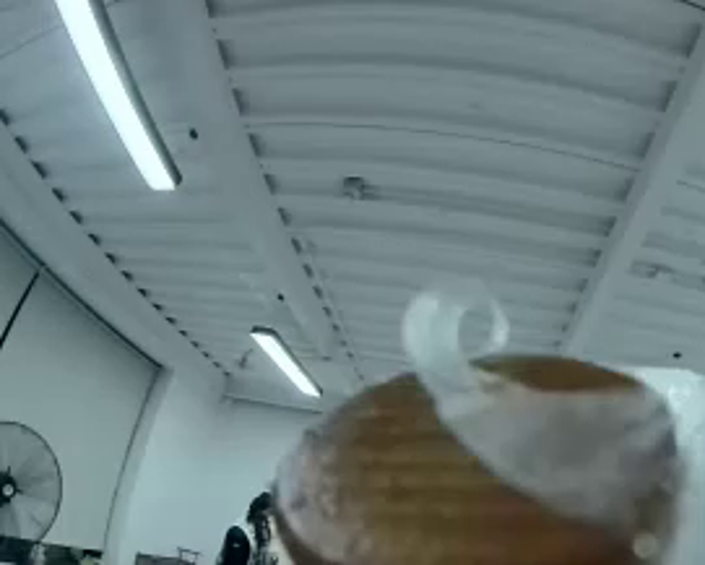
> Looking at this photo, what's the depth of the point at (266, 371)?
approx. 487 centimeters
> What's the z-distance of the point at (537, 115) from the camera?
approx. 157 centimeters
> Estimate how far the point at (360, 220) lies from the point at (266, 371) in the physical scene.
approx. 299 centimeters
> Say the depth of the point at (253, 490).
approx. 457 centimeters
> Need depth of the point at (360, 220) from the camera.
approx. 242 centimeters
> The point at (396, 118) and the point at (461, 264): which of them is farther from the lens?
the point at (461, 264)
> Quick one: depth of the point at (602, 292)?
approx. 192 centimeters
